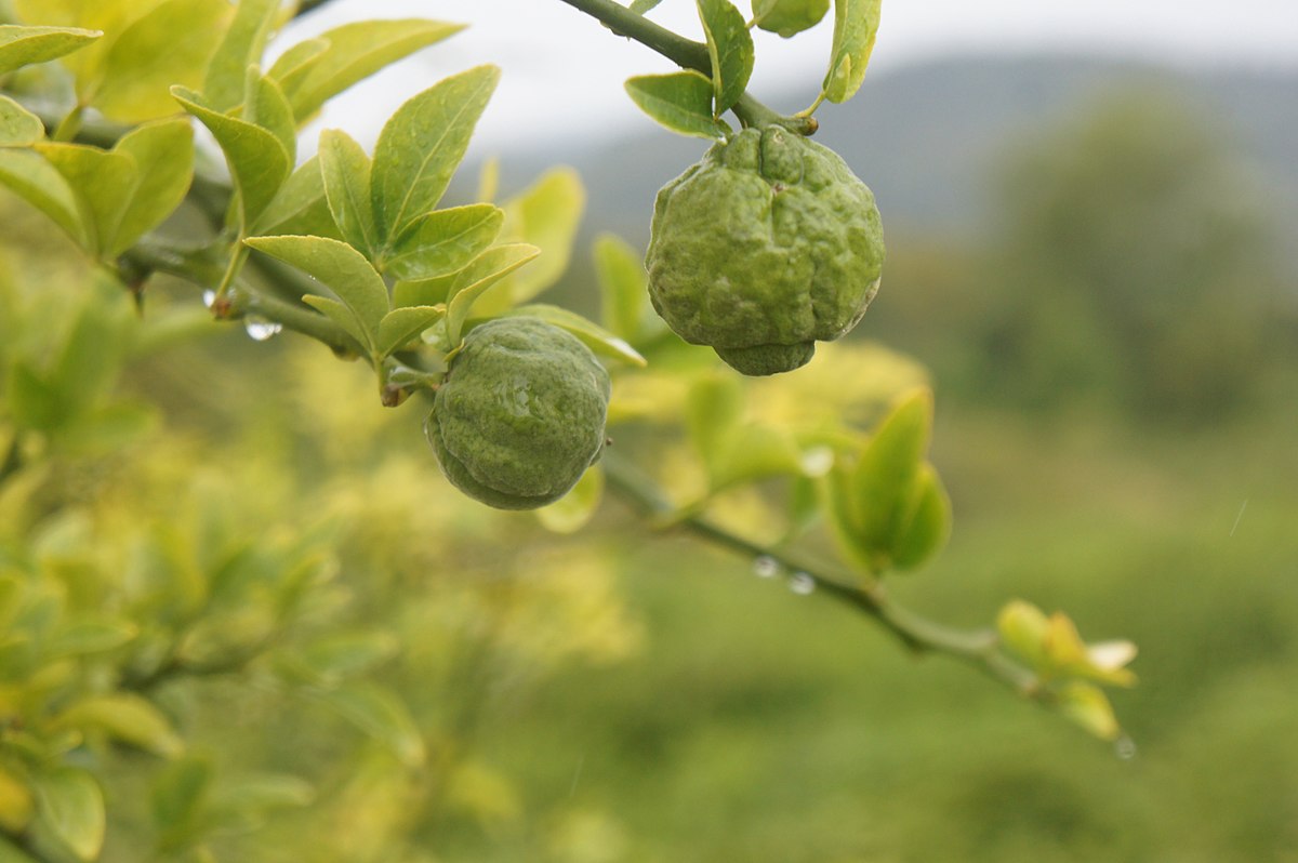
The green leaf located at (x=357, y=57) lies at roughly 0.44 m from the camera.
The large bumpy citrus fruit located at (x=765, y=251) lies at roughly 0.35 m from the camera.
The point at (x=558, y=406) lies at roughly 0.37 m from the camera.
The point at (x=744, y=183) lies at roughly 0.35 m from the camera.
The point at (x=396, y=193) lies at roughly 0.38 m from the camera.
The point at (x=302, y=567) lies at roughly 0.59 m from the camera.
